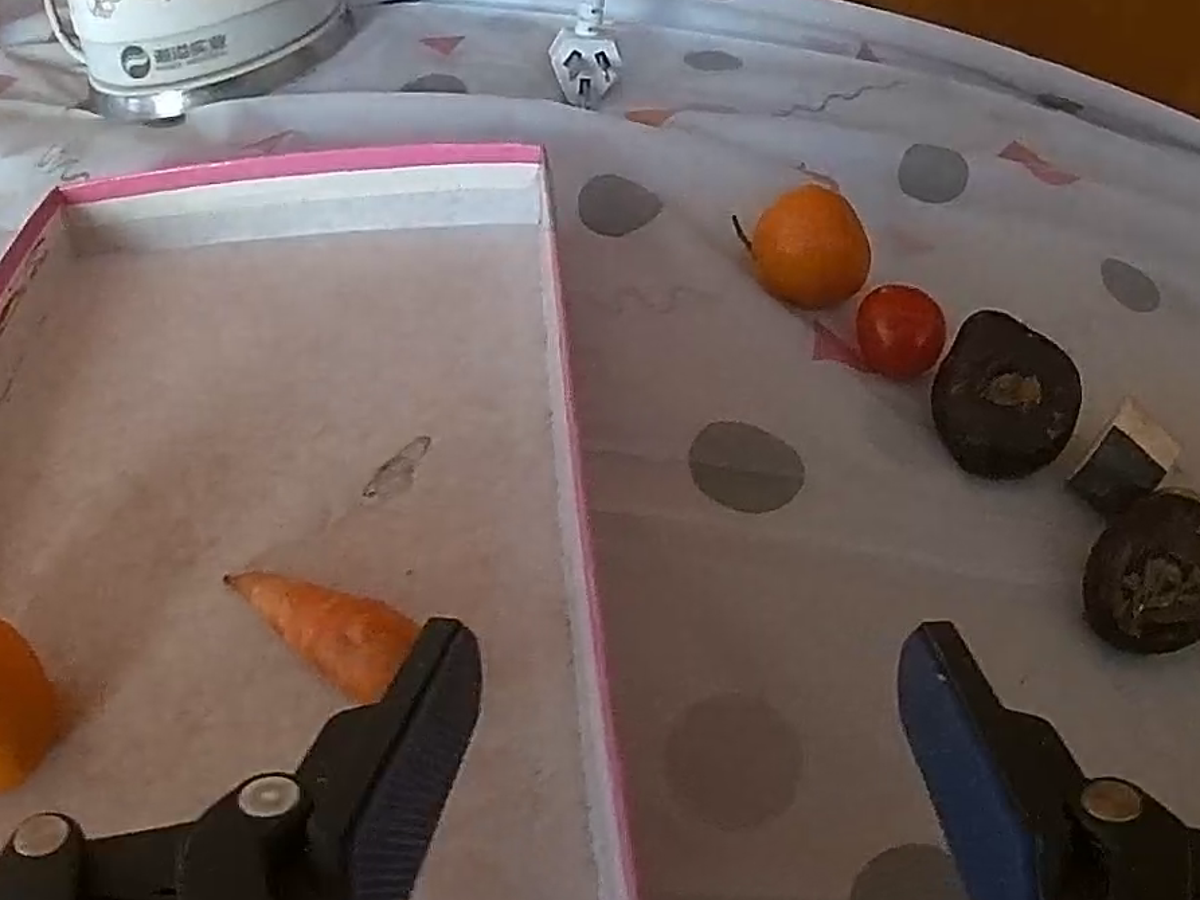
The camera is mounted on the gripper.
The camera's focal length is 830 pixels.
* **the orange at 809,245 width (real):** 1.5 in.
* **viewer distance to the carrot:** 5.8 in.
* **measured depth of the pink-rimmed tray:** 8.6 in.
